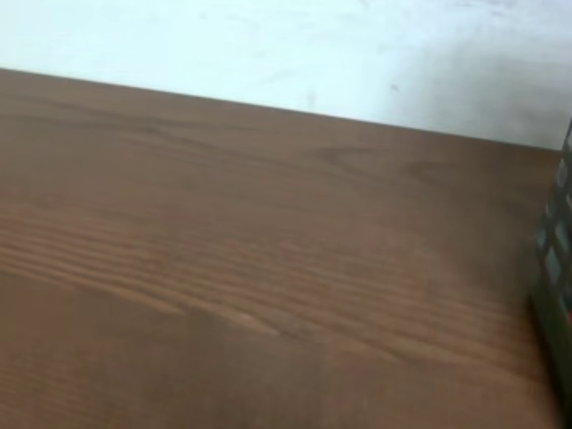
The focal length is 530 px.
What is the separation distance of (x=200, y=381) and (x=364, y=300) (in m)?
0.133

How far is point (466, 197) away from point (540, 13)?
0.664ft

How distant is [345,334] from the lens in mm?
341

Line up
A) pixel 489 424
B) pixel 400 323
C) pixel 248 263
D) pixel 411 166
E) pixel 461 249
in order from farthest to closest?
pixel 411 166 > pixel 461 249 > pixel 248 263 > pixel 400 323 > pixel 489 424

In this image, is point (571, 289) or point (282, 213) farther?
point (282, 213)

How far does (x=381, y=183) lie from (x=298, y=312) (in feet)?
0.665

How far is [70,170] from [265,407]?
0.974 ft

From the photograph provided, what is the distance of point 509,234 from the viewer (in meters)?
0.464

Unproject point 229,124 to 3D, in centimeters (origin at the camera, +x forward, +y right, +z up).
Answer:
(57.9, -6.4, 9.9)

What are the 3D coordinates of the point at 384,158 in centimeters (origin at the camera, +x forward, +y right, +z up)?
(55.2, 9.8, 5.7)

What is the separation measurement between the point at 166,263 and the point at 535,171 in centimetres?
40.2

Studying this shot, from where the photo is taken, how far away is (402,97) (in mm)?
610

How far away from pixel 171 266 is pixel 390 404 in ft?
0.567

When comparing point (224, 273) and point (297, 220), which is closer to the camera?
point (224, 273)

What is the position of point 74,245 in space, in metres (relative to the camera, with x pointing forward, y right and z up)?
(0.378, -0.159, -0.024)

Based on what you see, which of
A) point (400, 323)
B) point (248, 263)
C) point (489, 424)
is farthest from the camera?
point (248, 263)

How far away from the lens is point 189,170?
1.603 ft

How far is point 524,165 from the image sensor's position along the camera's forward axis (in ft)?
1.896

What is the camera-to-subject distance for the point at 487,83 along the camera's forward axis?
23.16 inches

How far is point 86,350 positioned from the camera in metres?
0.300

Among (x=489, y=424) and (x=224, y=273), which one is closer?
(x=489, y=424)

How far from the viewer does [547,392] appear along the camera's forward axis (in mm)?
81

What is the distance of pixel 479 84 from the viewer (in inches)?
23.21
